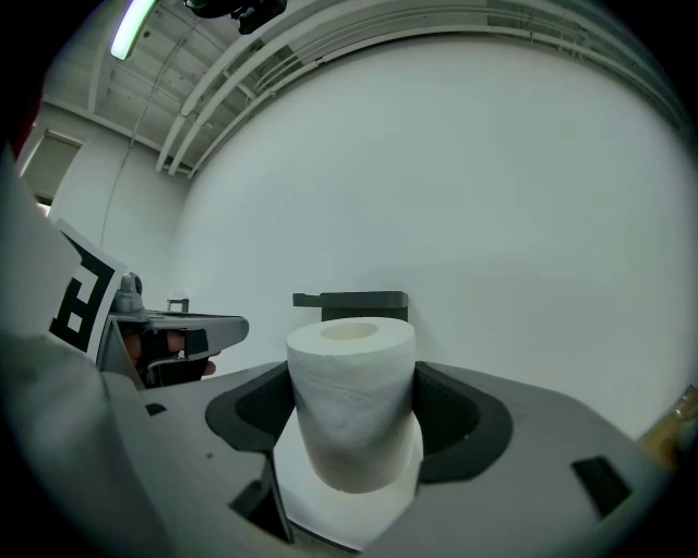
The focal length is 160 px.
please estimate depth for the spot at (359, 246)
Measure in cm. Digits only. 31.8
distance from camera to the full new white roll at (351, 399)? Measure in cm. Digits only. 7.3
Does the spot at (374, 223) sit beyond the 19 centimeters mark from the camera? Yes
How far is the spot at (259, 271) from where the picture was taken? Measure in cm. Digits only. 44.5
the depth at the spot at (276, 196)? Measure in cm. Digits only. 46.0
